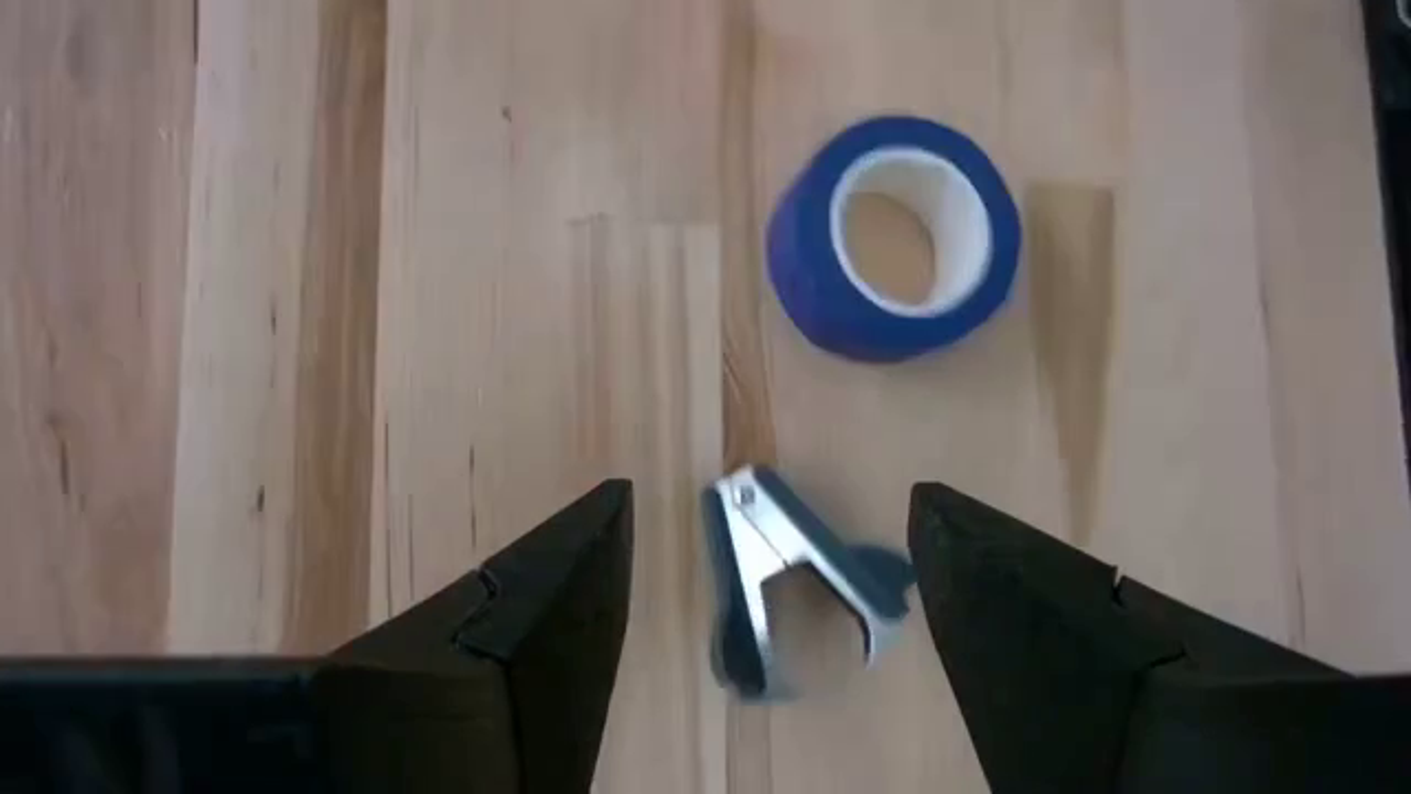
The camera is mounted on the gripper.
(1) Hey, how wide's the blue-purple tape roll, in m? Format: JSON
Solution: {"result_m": 0.06}
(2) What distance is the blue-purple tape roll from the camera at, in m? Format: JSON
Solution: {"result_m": 0.18}
